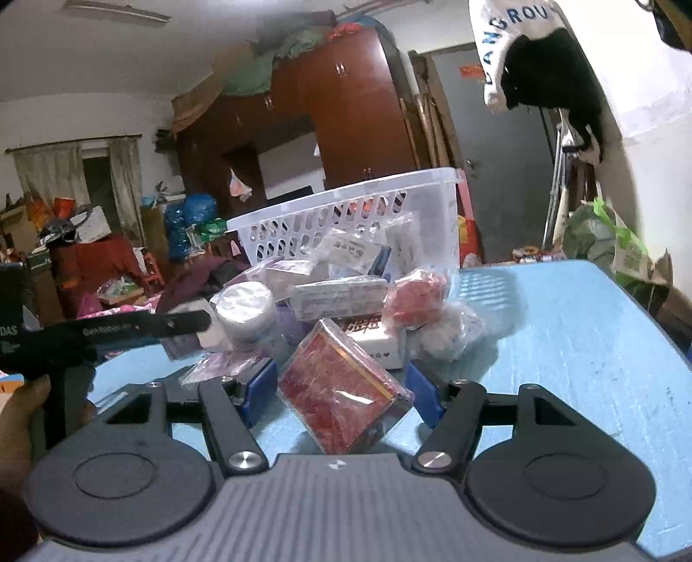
Tell me the distance from the camera to the point at (337, 311).
Answer: Roughly 0.24 m
Tell me the distance from the camera to the point at (304, 134).
Answer: Roughly 3.10 m
Tell me the distance from the camera to the red packet at (342, 389).
Answer: Roughly 0.13 m
Tell me the distance from the camera to the point at (190, 182).
Answer: Roughly 3.44 m
Tell me the distance from the camera to the point at (148, 246).
Answer: Roughly 3.41 m
Tell me the distance from the camera to the point at (275, 45).
Answer: Roughly 2.46 m
